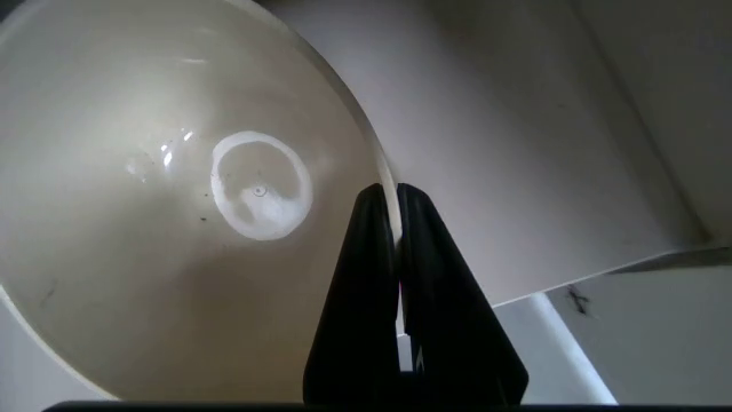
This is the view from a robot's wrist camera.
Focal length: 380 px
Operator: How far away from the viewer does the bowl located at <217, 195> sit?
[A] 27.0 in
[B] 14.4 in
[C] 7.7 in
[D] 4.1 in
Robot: [C]
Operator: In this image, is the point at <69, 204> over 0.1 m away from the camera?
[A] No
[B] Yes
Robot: [B]
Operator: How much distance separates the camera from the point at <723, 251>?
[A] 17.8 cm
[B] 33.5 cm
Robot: [A]
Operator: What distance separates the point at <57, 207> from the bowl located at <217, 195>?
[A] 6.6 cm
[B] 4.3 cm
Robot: [A]
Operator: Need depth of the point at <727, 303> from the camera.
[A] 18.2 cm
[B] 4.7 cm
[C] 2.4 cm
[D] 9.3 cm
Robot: [A]
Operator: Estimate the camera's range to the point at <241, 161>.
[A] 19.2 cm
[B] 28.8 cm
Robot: [A]
